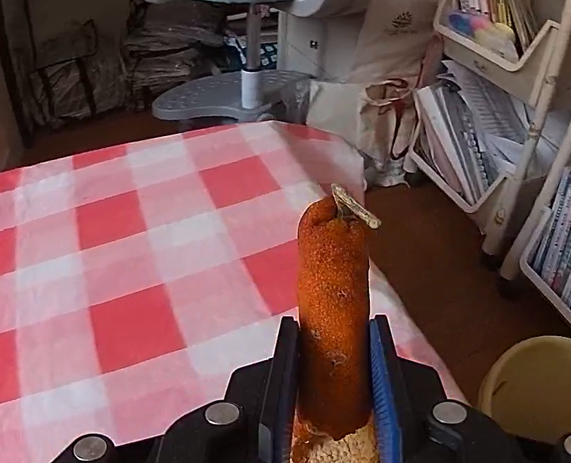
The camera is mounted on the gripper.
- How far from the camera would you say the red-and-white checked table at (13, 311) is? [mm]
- 266 millimeters
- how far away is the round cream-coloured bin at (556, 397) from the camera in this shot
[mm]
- 470 millimeters
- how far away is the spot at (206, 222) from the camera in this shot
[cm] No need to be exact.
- 34 centimeters
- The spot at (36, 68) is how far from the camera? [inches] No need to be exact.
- 46 inches
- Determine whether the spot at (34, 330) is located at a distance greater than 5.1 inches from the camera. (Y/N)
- Y
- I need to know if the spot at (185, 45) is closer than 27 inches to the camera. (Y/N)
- N
